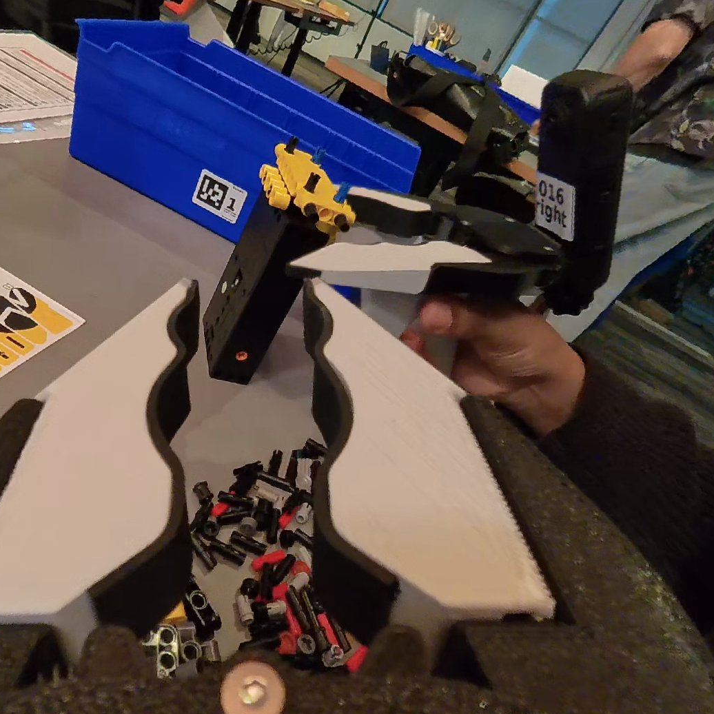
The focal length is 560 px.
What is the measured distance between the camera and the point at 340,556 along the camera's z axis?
7.2 cm

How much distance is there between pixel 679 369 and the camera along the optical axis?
372.0cm

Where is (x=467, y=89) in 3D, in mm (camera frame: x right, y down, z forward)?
(271, -726, 1562)

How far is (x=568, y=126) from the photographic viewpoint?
0.962 ft

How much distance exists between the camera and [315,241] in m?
0.269

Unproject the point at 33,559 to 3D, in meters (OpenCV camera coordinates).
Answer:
(-0.040, 0.025, 0.062)

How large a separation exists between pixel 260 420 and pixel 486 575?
243 mm

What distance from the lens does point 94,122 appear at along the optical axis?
0.405 m

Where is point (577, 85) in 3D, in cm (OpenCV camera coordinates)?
(9.8, -12.9, 28.2)

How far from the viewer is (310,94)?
56.6 cm

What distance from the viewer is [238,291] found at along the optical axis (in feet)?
0.965

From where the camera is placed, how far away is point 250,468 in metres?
0.264

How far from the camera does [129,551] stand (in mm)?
65
